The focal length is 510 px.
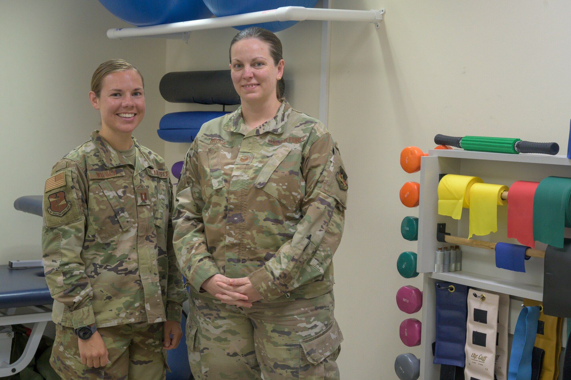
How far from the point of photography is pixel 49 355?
295cm

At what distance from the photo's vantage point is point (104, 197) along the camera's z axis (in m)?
1.70

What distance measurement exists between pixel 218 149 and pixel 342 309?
1.34 m

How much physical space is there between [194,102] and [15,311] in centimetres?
162

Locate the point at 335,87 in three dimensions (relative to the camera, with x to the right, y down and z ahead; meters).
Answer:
(0.26, -0.54, 2.66)

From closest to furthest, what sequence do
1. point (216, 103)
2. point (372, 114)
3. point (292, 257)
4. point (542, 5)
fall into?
point (292, 257) → point (542, 5) → point (372, 114) → point (216, 103)

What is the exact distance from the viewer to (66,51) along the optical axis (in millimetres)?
3367

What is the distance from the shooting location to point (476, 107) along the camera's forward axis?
2064 millimetres

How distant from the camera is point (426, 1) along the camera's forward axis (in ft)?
7.31

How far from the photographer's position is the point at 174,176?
10.7 ft

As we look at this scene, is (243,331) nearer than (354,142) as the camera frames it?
Yes

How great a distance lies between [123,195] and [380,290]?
1354mm

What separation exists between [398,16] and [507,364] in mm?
1549

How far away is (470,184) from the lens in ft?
6.11

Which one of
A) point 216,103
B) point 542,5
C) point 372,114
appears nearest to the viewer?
point 542,5

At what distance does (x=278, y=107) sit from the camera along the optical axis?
177 centimetres

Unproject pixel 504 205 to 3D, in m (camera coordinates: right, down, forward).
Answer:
(0.80, 0.06, 1.85)

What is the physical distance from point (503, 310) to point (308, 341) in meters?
0.78

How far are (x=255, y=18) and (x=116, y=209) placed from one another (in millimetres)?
1119

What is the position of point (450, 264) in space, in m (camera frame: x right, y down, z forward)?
(0.66, 0.30, 2.01)

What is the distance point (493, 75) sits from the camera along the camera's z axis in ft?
6.57
